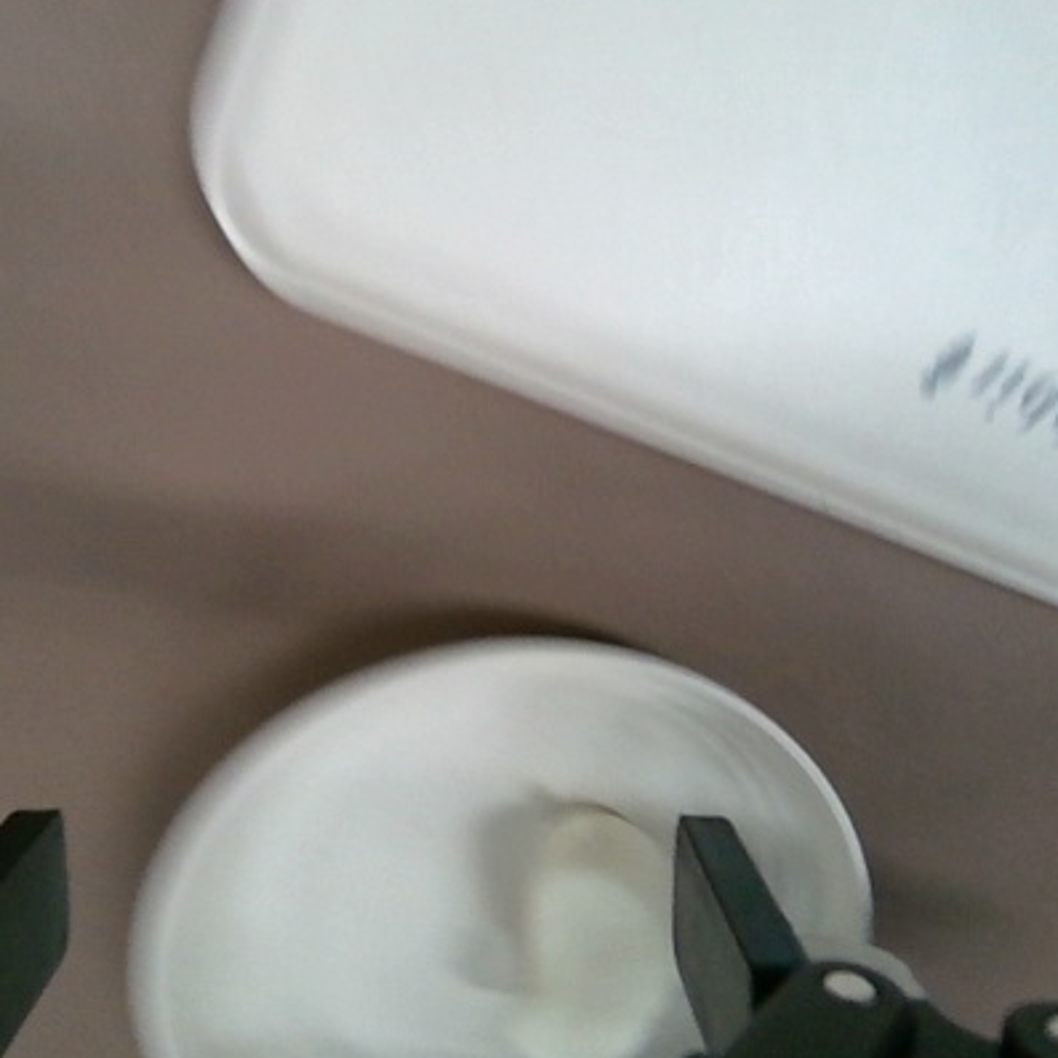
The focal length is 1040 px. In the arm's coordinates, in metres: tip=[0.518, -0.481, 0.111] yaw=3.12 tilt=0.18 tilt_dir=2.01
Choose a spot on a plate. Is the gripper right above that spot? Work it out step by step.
Plate: at (321, 899)
Where the gripper would land: (360, 620)
Gap right in the picture ≈ -0.014 m
Gap up in the picture ≈ -0.084 m
Picture right, in the arm's axes = (cos(yaw), sin(yaw)) = (cos(3.12), sin(3.12)) = (-1.000, 0.022)
Picture up, in the arm's axes = (-sin(yaw), cos(yaw)) = (-0.022, -1.000)
Move = gap right · picture right + gap up · picture up = -0.014 · (-1.000, 0.022) + (-0.084) · (-0.022, -1.000) = (0.016, 0.084) m
Target = tip + move = (0.518, -0.481) + (0.016, 0.084) = (0.534, -0.397) m
Distance to move = √(0.016² + 0.084²) = 0.086 m
Lined up (within 0.02 m)? 0.086 ≥ 0.02, so no
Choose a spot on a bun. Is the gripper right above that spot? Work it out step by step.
Bun: at (576, 934)
Where the gripper would land: (360, 620)
Gap right in the picture ≈ 0.059 m
Gap up in the picture ≈ -0.103 m
Picture right, in the arm's axes = (cos(yaw), sin(yaw)) = (cos(3.12), sin(3.12)) = (-1.000, 0.022)
Picture up, in the arm's axes = (-sin(yaw), cos(yaw)) = (-0.022, -1.000)
Move = gap right · picture right + gap up · picture up = 0.059 · (-1.000, 0.022) + (-0.103) · (-0.022, -1.000) = (-0.057, 0.104) m
Target = tip + move = (0.518, -0.481) + (-0.057, 0.104) = (0.461, -0.377) m
Distance to move = √((-0.057)² + 0.104²) = 0.119 m
Lined up (within 0.02 m)? 0.119 ≥ 0.02, so no
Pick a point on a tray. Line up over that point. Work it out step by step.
Tray: at (718, 185)
Where the gripper would land: (360, 620)
Gap right in the picture ≈ 0.090 m
Gap up in the picture ≈ 0.108 m
Picture right, in the arm's axes = (cos(yaw), sin(yaw)) = (cos(3.12), sin(3.12)) = (-1.000, 0.022)
Picture up, in the arm's axes = (-sin(yaw), cos(yaw)) = (-0.022, -1.000)
Move = gap right · picture right + gap up · picture up = 0.090 · (-1.000, 0.022) + 0.108 · (-0.022, -1.000) = (-0.092, -0.106) m
Target = tip + move = (0.518, -0.481) + (-0.092, -0.106) = (0.426, -0.587) m
Distance to move = √((-0.092)² + (-0.106)²) = 0.140 m
Lined up before moving (within 0.02 m)? 0.140 ≥ 0.02, so no
